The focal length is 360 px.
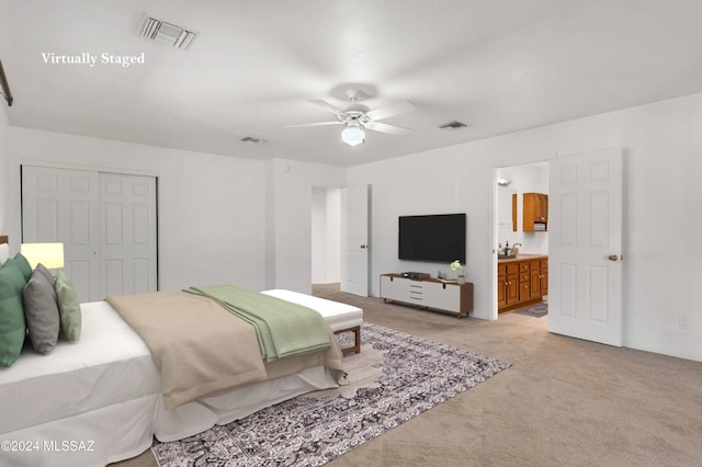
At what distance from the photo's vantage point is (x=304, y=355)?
263 centimetres

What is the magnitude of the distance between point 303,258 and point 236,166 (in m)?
1.98

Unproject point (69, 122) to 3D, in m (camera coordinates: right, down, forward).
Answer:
(-3.25, -1.29, 4.19)

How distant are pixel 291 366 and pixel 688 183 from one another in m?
4.00

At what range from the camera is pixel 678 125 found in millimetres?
3494

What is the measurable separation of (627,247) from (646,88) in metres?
1.59

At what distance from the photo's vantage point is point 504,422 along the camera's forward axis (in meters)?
2.32

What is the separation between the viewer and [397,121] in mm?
4203

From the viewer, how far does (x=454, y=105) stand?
12.0ft

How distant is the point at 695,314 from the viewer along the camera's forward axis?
3.42 meters

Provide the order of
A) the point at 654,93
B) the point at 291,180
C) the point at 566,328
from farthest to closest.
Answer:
the point at 291,180 → the point at 566,328 → the point at 654,93

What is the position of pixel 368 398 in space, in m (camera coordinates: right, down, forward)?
(0.12, 1.19, 2.62)

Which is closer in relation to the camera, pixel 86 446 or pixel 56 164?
pixel 86 446

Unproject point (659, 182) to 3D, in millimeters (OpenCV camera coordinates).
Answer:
(3082, -509, 3617)

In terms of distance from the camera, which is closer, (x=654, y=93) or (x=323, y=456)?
(x=323, y=456)

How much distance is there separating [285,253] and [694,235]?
529 centimetres

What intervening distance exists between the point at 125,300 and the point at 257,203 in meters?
3.50

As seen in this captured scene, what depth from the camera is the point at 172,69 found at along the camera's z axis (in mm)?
2820

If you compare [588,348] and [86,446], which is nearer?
[86,446]

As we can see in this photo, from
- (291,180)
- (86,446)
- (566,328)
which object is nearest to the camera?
(86,446)

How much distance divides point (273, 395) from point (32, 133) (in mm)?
4601

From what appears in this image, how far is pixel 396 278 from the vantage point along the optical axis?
586cm

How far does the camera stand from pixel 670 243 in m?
3.56
